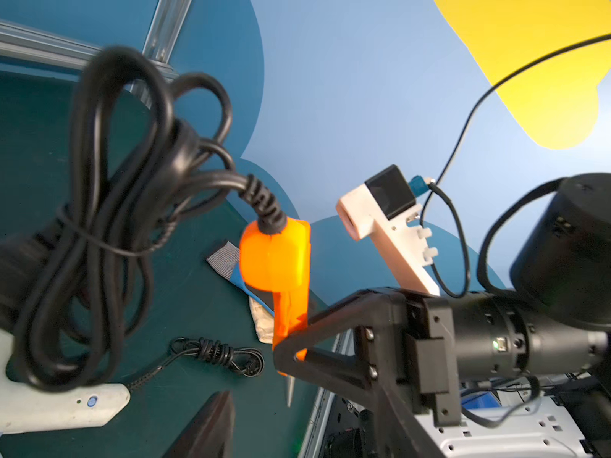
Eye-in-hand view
depth excess of point column 584, row 129 over point column 391, row 292	24.4 cm
distance from camera to point column 425, row 275	16.9 cm
point column 265, row 77 depth estimate	52.8 cm
point column 526, row 187 range from camera	45.4 cm
point column 374, row 139 camera range	50.3 cm
